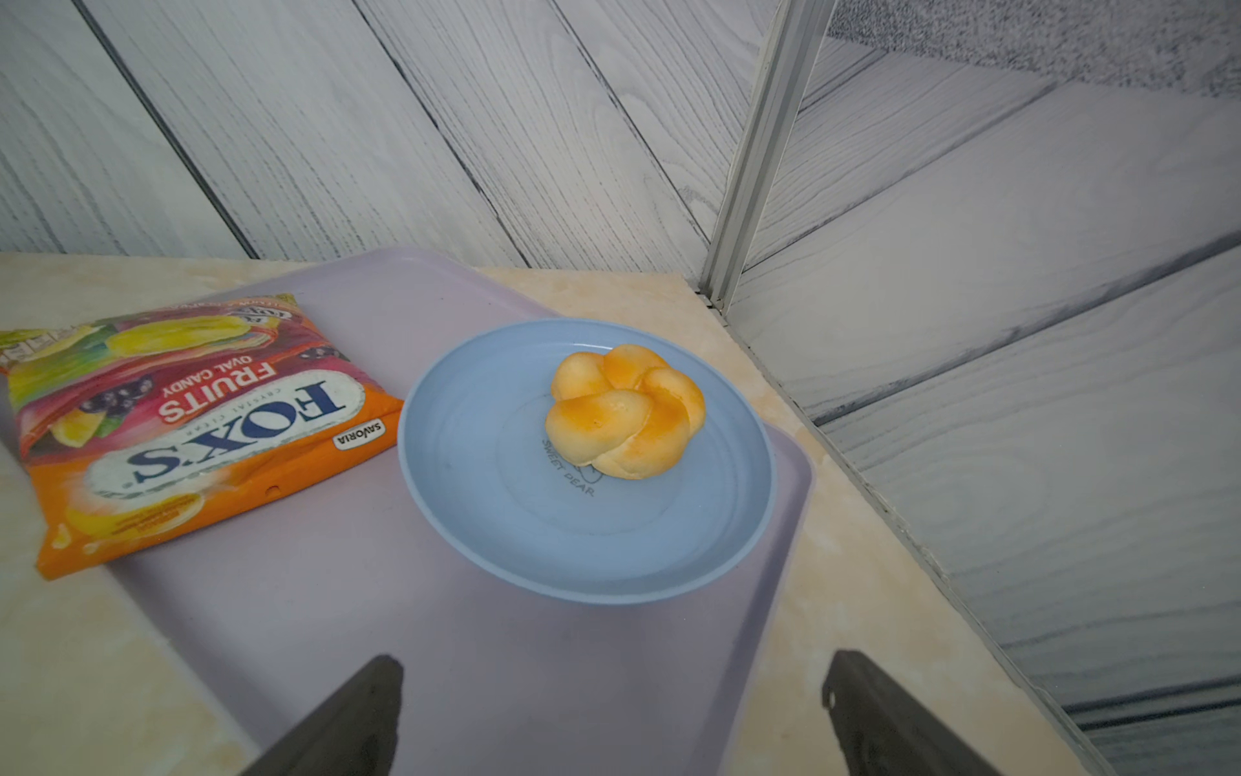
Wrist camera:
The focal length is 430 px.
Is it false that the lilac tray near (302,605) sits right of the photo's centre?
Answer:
Yes.
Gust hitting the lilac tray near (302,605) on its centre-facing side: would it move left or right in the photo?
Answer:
Left.
